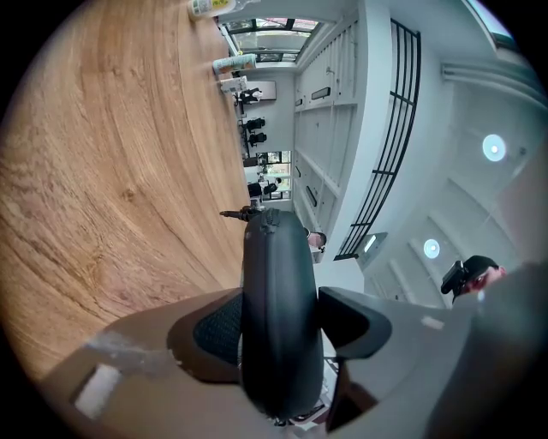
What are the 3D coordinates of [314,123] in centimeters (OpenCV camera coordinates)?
(110.9, -294.5, 327.3)

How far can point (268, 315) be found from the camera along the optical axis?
0.080 m

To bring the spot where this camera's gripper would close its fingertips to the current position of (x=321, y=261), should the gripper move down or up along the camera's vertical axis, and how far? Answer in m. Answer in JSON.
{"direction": "down", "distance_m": 1.141}

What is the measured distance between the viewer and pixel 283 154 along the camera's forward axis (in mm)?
4677

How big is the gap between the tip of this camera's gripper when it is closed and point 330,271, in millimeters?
3908

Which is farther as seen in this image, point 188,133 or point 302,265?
point 188,133

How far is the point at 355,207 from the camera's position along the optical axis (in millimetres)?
2433

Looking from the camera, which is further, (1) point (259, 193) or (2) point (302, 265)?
(1) point (259, 193)

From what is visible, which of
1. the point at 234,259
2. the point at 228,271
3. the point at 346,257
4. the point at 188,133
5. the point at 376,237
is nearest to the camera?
the point at 188,133

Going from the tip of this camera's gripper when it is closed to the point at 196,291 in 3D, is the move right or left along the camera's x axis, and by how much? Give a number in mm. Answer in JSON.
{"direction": "left", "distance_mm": 167}

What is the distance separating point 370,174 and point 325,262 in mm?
2697

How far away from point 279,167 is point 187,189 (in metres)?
4.899

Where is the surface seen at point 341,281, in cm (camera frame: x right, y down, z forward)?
(175.2, 164.9, 319.2)

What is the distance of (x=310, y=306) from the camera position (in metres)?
0.088

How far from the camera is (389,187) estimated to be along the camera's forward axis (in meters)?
2.277

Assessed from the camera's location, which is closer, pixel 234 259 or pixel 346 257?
pixel 234 259

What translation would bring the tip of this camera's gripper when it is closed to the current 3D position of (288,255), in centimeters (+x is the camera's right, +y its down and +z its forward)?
(0.0, -2.8, -1.4)

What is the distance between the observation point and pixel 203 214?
28.2 centimetres

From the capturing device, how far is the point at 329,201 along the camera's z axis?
3.260 metres

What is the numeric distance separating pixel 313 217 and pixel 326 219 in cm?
66.4

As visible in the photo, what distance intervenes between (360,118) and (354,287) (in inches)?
149.24

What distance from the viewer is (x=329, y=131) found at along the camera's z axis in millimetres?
2678

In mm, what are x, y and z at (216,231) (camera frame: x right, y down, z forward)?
(-175, 28, 349)

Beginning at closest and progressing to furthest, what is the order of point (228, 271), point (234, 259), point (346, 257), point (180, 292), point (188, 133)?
1. point (180, 292)
2. point (188, 133)
3. point (228, 271)
4. point (234, 259)
5. point (346, 257)

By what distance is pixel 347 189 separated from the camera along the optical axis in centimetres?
216.4

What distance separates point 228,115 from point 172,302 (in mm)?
689

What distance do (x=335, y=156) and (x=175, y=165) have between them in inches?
128.05
